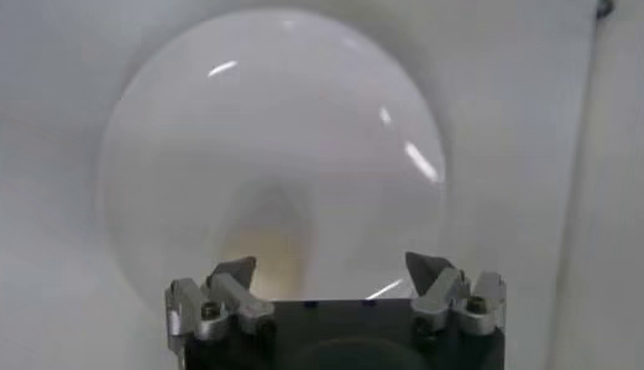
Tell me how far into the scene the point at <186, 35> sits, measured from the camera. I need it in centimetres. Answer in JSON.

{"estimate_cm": 35.4}

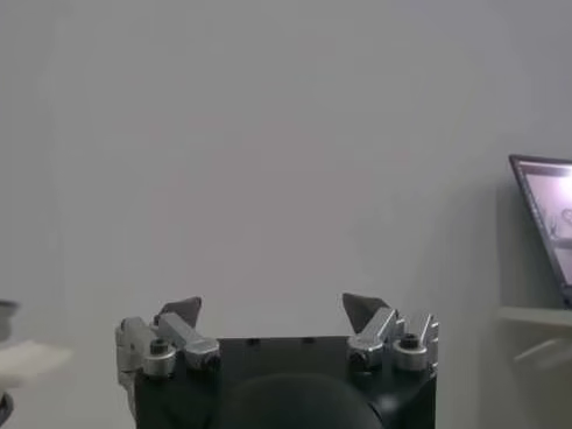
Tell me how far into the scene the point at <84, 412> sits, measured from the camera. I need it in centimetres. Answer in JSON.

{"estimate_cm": 49.1}

